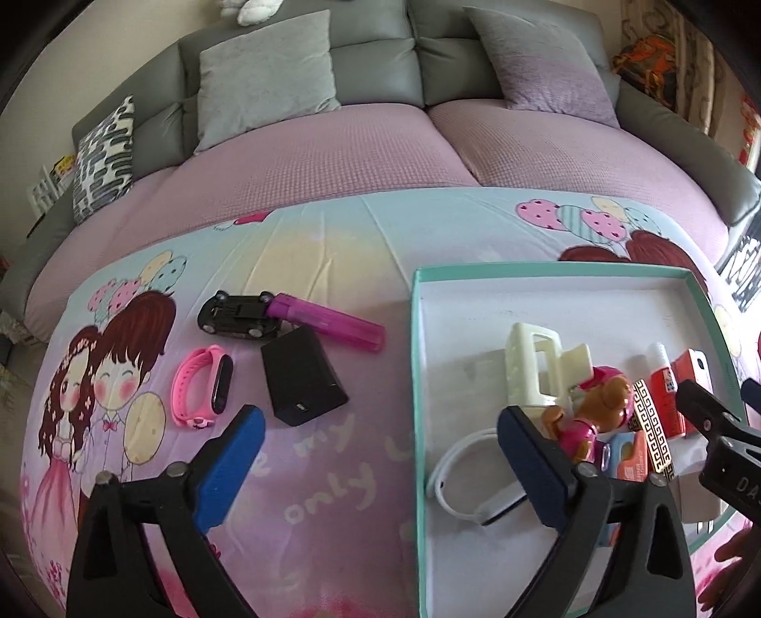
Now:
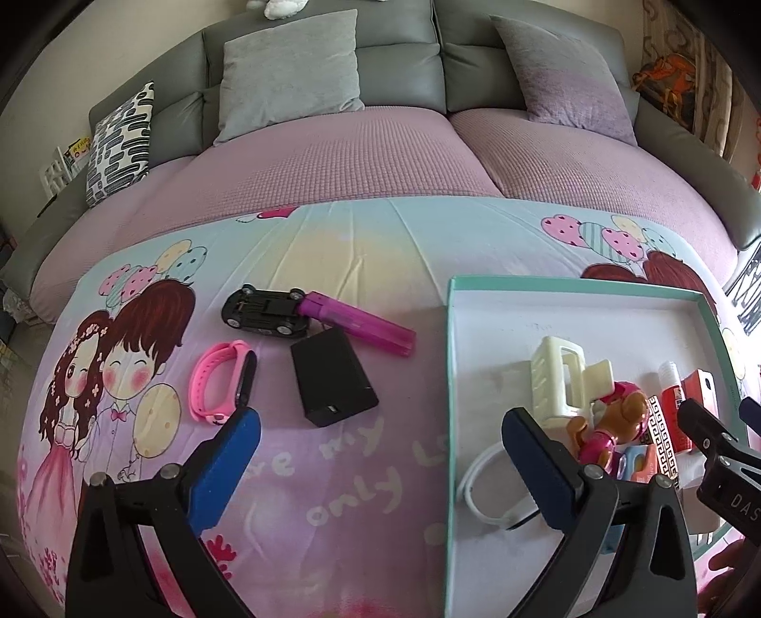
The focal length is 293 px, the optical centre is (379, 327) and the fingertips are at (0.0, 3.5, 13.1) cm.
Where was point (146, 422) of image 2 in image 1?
[135, 430]
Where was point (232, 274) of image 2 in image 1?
[209, 281]
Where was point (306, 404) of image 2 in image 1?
[275, 404]
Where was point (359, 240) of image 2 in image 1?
[330, 239]
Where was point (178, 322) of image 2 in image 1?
[160, 332]
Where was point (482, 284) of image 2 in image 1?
[449, 274]
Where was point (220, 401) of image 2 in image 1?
[198, 406]
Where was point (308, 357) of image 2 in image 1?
[277, 358]
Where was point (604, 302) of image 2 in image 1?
[583, 285]
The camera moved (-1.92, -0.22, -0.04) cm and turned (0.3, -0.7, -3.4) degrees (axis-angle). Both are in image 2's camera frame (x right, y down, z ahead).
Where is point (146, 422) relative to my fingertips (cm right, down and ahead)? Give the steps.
Same point in image 1: (135, 430)
Lens distortion: too large to triangulate
Depth ≈ 17.8 cm
Right of the camera ≈ -19.6 cm
Down from the camera ≈ 8.0 cm
Offset = (right, down, depth) - fingertips = (-19.6, 8.0, 17.8) - (0.0, 3.5, 13.1) = (-19.6, 4.5, 4.7) cm
Would the fingertips close on that exact spot? no
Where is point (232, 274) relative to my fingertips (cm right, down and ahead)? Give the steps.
Same point in image 1: (209, 281)
Lens distortion: too large to triangulate
Depth ≈ 25.7 cm
Right of the camera ≈ -14.3 cm
Down from the camera ≈ -5.2 cm
Offset = (right, down, depth) - fingertips = (-14.3, -5.2, 25.7) - (0.0, 3.5, 13.1) = (-14.3, -8.7, 12.6) cm
Would the fingertips close on that exact spot? no
